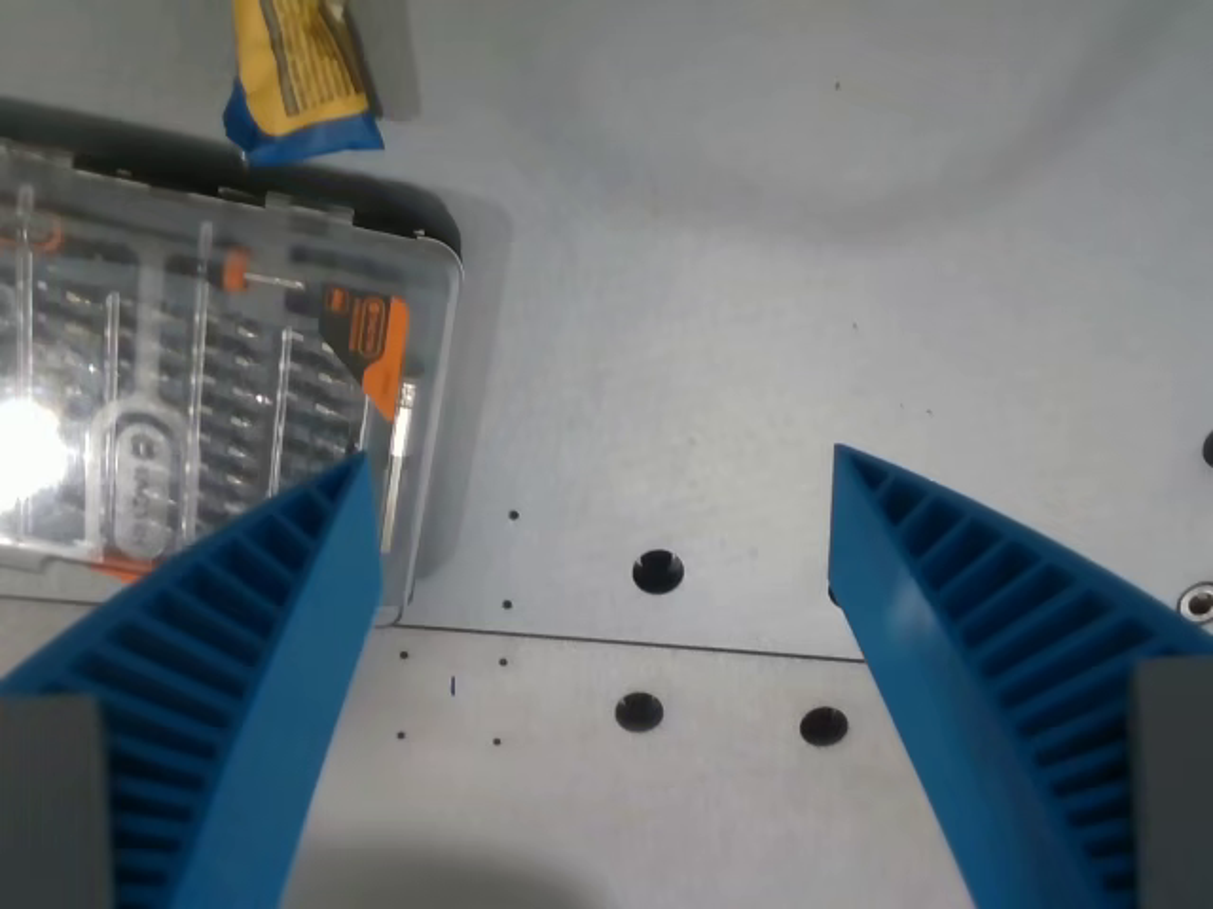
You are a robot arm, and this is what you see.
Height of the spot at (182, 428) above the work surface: 21 mm.
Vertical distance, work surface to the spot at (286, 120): 29 mm.
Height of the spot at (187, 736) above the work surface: 266 mm.
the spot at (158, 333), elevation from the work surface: 20 mm.
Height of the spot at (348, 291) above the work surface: 21 mm.
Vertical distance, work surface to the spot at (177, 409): 21 mm.
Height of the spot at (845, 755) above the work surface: 0 mm.
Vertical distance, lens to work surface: 350 mm.
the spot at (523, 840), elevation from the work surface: 0 mm.
